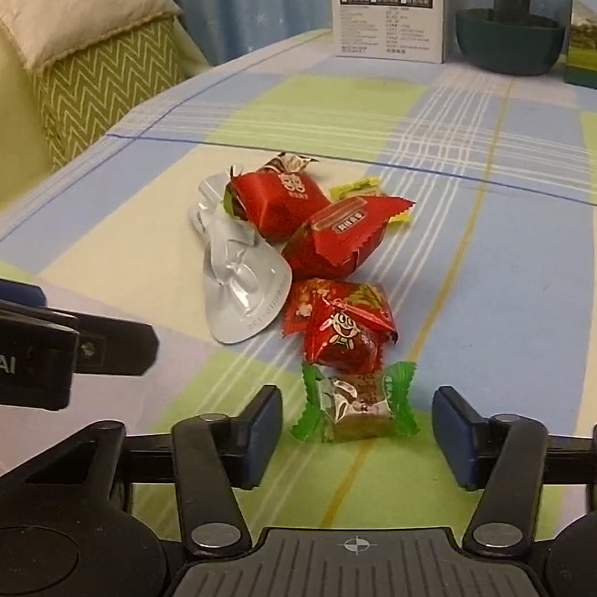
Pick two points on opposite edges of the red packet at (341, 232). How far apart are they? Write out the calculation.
Physical span ≈ 4.9 cm
Edge pixels: (299, 280), (375, 195)
Span in pixels = √((375 − 299)² + (280 − 195)²) = 114 px
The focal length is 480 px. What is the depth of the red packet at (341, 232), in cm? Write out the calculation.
Depth = focal length × physical span / span in pixels = 480 × 4.9 / 114 = 20.6 cm
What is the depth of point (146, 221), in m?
0.285
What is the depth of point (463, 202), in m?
0.281
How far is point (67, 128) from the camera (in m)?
0.955
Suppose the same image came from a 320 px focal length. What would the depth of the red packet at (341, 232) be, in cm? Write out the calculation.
Depth = focal length × physical span / span in pixels = 320 × 4.9 / 114 = 13.8 cm
